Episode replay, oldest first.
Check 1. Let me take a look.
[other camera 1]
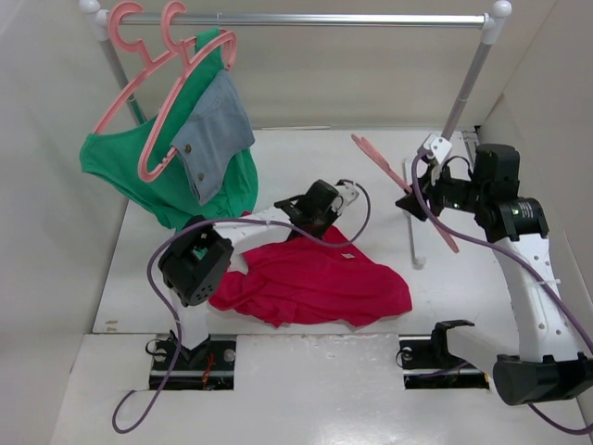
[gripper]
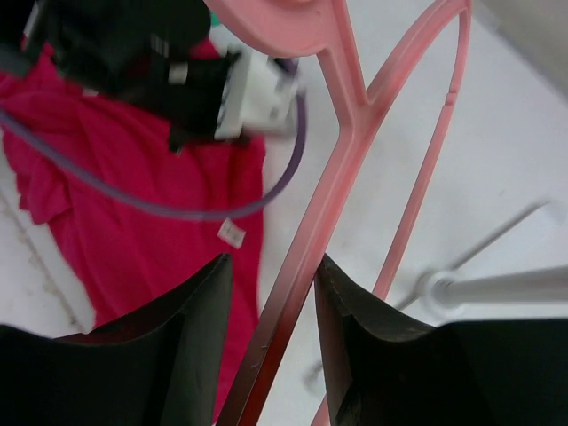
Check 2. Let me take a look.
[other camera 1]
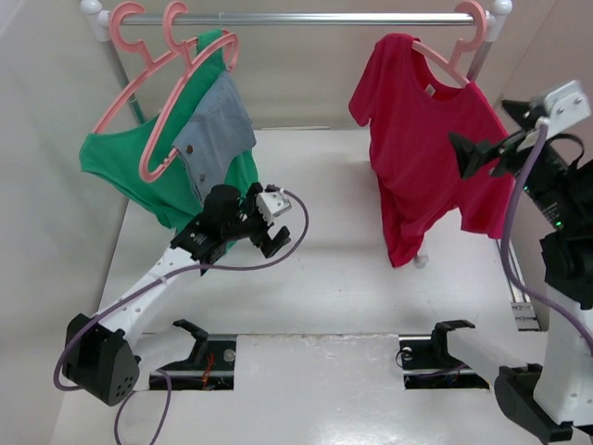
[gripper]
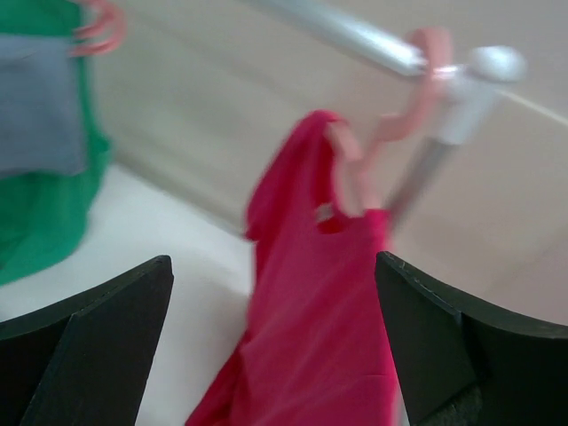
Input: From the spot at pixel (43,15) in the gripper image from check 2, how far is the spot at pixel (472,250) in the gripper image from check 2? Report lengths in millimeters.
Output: 825 millimeters.
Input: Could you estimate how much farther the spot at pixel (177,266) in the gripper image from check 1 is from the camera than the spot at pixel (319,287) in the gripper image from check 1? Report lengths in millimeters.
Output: 296 millimeters.
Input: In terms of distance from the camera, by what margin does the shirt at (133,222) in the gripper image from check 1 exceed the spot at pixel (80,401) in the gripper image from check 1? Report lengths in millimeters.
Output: 381 millimeters.
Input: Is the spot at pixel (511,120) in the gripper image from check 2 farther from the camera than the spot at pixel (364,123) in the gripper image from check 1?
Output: Yes.
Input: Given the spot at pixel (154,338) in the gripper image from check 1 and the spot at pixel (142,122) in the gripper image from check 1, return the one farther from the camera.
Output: The spot at pixel (142,122) in the gripper image from check 1.
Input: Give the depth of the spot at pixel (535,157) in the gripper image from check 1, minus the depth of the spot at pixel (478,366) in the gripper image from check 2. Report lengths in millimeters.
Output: 400 millimeters.
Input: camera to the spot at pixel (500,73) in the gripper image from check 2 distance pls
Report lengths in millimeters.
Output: 207 millimeters.
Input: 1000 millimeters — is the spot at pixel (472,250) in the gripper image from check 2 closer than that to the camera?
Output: Yes.
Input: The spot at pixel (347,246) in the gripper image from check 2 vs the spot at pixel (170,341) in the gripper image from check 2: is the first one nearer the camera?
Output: Yes.
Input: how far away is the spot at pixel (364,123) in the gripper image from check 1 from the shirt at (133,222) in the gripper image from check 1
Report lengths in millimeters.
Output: 363 millimeters.
